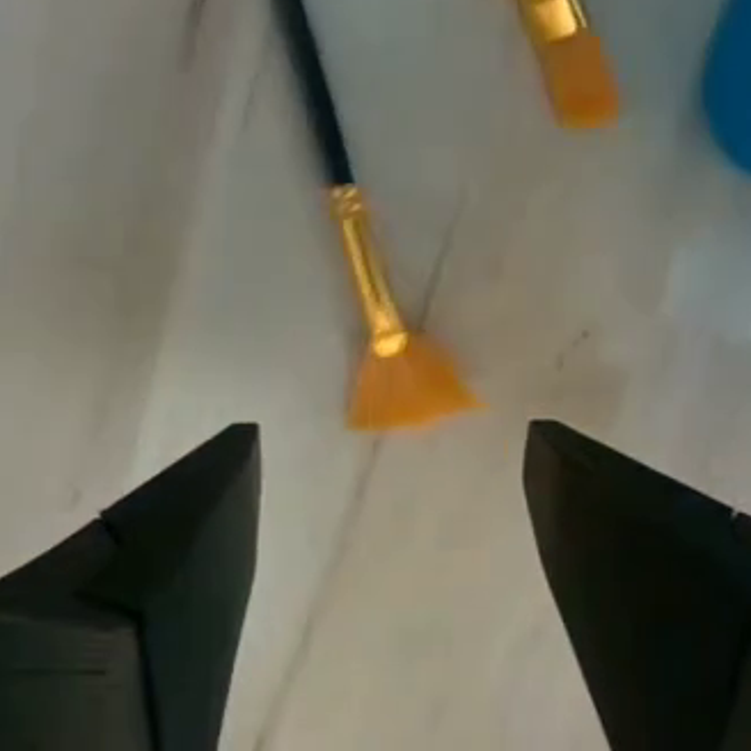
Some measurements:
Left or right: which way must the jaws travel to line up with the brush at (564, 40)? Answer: Right.
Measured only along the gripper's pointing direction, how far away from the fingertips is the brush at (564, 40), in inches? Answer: 1.7 inches.
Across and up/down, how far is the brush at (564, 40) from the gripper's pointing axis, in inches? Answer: Right: 1.1 inches, up: 2.3 inches.
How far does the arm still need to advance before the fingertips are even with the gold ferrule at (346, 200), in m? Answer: 0.037 meters.
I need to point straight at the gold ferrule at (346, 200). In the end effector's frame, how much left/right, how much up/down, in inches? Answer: Left: 0.4 inches, up: 1.2 inches.
